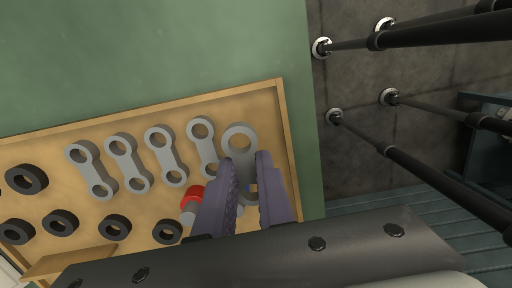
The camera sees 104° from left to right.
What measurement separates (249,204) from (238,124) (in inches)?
2.52

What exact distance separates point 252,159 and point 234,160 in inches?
0.50

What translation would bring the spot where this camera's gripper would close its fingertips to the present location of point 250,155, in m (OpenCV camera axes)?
(0.003, -0.008, -0.013)

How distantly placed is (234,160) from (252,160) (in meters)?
0.013

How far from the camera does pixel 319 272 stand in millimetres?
48

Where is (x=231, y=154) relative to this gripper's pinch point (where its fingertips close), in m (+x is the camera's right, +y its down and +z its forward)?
(-0.010, -0.009, -0.013)

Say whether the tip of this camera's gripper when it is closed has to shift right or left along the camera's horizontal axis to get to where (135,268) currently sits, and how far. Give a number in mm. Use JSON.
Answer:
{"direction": "left", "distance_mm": 29}

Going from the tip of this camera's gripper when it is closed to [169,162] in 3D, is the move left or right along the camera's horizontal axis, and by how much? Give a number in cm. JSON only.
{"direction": "left", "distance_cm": 7.7}

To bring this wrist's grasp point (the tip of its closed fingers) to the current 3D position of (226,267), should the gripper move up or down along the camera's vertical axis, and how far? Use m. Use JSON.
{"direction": "down", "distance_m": 0.017}

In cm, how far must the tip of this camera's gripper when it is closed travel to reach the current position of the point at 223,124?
5.9

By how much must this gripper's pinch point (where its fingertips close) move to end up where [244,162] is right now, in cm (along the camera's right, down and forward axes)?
(-0.1, -0.3, -1.1)

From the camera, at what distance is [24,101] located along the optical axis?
0.190 metres

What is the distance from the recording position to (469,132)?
1.109m

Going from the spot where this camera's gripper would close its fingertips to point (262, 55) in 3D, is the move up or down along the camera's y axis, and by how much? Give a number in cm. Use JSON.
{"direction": "up", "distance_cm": 9.5}

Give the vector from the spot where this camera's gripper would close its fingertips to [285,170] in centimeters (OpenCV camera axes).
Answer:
(3.8, 1.3, 6.3)

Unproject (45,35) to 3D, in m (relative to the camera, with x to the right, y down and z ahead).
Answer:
(-0.178, -0.092, 0.169)

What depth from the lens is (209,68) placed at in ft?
0.600

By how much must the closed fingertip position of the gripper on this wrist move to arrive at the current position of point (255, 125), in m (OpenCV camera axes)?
(0.006, -0.034, 0.043)

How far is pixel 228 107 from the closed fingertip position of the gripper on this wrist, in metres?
0.064

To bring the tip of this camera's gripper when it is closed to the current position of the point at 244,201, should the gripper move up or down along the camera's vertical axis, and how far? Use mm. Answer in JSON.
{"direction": "down", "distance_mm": 28}
